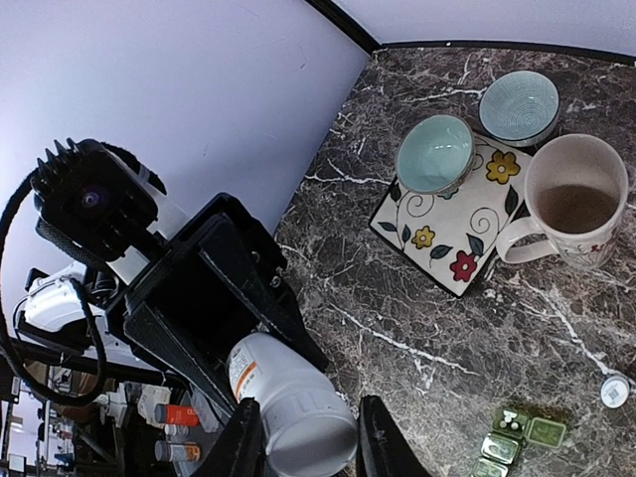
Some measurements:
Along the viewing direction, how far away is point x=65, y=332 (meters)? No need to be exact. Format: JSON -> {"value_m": 0.38}
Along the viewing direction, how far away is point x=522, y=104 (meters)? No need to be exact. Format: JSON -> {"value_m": 0.37}
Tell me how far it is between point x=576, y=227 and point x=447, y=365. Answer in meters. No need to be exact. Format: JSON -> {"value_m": 0.23}
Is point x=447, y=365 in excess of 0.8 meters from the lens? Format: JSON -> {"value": false}
